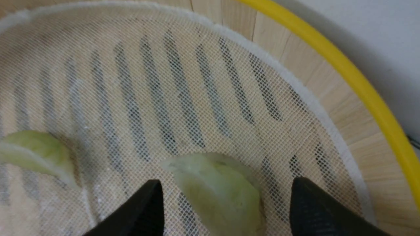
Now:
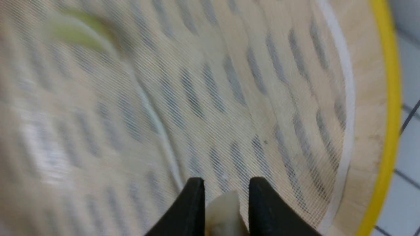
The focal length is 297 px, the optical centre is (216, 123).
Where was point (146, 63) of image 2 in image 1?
[106, 184]
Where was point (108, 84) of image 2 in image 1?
[52, 212]
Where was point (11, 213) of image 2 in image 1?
out of view
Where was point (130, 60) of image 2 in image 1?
[84, 180]
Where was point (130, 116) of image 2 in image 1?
out of view
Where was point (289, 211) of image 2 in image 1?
on the gripper
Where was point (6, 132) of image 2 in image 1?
out of view
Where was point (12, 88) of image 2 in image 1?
out of view
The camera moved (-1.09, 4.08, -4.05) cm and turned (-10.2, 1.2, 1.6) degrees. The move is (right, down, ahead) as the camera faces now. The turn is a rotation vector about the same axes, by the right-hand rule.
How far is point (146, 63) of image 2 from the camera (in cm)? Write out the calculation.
Match in image 1: (106, 184)
Lens distortion: small
Without the rotation = (106, 184) rotated by (10.2, -1.2, -1.6) degrees = (102, 134)
Shift in y = 134 − 63 = 71 px
Pixels from centre = 134 − 123 = 11 px
Depth = (focal length × move down − pixels from centre × move ahead) ÷ shift = (297 × 4.08 − 11 × (-4.05)) ÷ 71 = (1211.76 − (-44.55)) ÷ 71 = 1256.31 ÷ 71 = 17.7 cm
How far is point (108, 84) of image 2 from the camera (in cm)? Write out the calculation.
Match in image 1: (52, 212)
Lens distortion: small
Without the rotation = (52, 212) rotated by (10.2, -1.2, -1.6) degrees = (52, 162)
Shift in y = 162 − 84 = 78 px
Pixels from centre = 162 − 123 = 39 px
Depth = (focal length × move down − pixels from centre × move ahead) ÷ shift = (297 × 4.08 − 39 × (-4.05)) ÷ 78 = (1211.76 − (-157.95)) ÷ 78 = 1369.71 ÷ 78 = 17.6 cm
